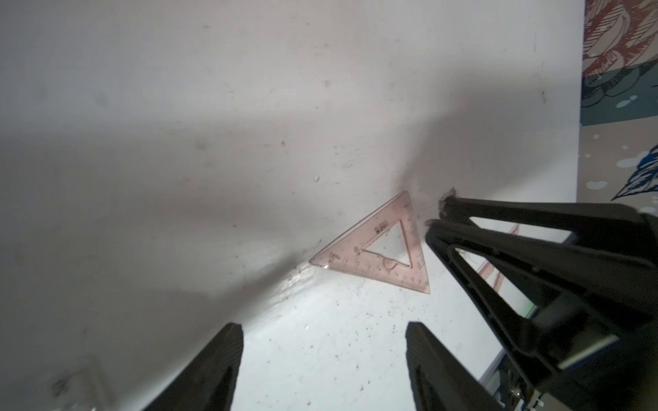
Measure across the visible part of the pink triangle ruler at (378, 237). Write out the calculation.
Real size ≈ 5.0 cm
Opposite edges: (369, 278), (388, 200)
Apparent size = √((388 − 369)² + (278 − 200)²) = 80 px
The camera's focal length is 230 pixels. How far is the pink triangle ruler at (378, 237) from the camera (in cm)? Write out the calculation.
Distance from the camera = focal length × real size / apparent size = 230 × 5.0 / 80 = 14.4 cm
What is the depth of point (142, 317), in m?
0.09
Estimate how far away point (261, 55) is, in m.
0.10
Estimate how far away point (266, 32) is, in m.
0.10
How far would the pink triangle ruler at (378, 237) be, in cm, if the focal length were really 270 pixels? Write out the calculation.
Distance from the camera = focal length × real size / apparent size = 270 × 5.0 / 80 = 16.9 cm
